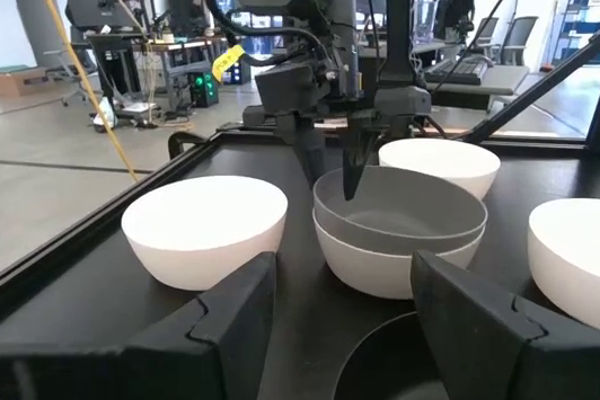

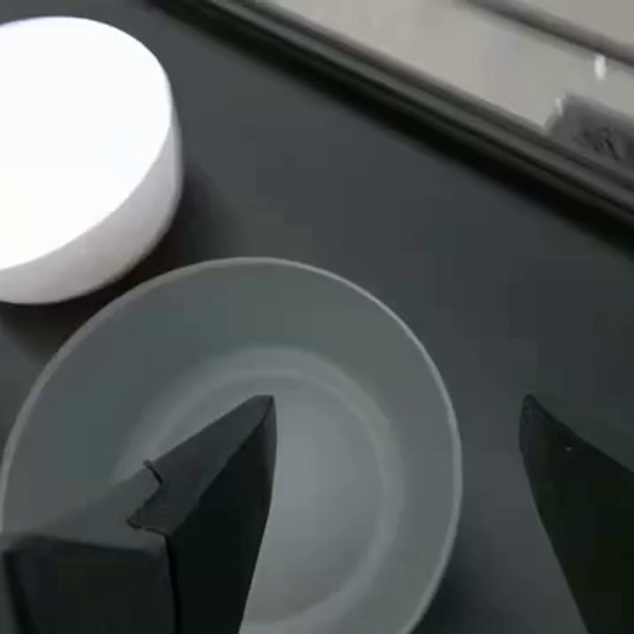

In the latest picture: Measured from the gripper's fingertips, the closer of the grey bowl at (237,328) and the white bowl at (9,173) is the grey bowl.
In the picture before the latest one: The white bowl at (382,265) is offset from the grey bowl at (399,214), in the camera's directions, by 0.04 metres to the left, 0.04 metres down and 0.11 metres back.
